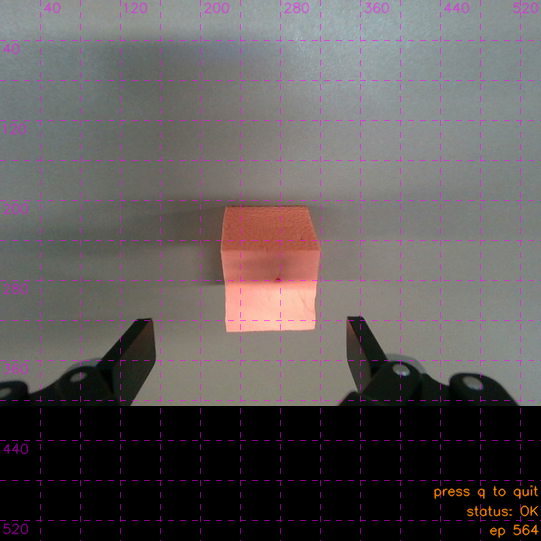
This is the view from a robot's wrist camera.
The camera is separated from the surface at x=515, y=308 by 0.291 m.
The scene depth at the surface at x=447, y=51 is 0.202 m.
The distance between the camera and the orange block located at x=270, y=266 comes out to 0.190 m.
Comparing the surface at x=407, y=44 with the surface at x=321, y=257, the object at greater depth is the surface at x=321, y=257.
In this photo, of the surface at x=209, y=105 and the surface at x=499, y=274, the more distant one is the surface at x=499, y=274.
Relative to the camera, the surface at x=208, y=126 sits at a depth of 0.216 m.
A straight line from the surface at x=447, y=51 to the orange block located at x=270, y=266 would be 0.172 m long.
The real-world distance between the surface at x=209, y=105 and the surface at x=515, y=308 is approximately 0.313 m.
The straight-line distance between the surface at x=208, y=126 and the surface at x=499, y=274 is 0.267 m.
